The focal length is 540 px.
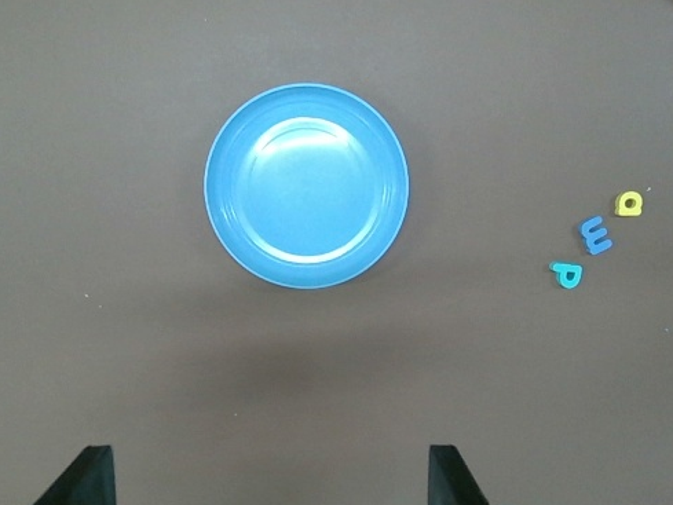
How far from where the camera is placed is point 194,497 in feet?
1.917

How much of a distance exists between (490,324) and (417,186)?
0.167 meters

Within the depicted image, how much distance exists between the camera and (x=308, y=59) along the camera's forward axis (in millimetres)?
521

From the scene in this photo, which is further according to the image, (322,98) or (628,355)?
(628,355)

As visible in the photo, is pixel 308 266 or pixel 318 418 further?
pixel 318 418

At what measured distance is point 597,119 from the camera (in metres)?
0.550

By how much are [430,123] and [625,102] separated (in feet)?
0.650

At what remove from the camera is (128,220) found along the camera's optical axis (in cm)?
53.2

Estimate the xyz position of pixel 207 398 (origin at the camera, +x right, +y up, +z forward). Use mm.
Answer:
(-140, -157, 567)

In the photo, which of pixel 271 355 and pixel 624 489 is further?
pixel 624 489

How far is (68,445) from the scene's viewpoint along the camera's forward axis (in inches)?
22.24

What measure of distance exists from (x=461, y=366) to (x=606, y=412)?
17.3cm

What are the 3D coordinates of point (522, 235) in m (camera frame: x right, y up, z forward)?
(0.192, 0.017, 0.563)

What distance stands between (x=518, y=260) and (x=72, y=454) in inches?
20.70

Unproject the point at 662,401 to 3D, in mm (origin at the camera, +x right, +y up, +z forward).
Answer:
(359, -164, 603)

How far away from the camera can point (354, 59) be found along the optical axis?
52.4 cm

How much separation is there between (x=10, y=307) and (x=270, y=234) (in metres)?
0.285

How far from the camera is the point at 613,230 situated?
0.569 metres

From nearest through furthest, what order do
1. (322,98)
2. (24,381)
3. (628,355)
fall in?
(322,98) → (24,381) → (628,355)

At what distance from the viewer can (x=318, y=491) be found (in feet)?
1.944

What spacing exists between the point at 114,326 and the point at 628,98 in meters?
0.575

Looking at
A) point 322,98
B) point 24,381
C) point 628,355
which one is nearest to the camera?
point 322,98

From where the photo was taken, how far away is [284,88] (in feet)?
1.647
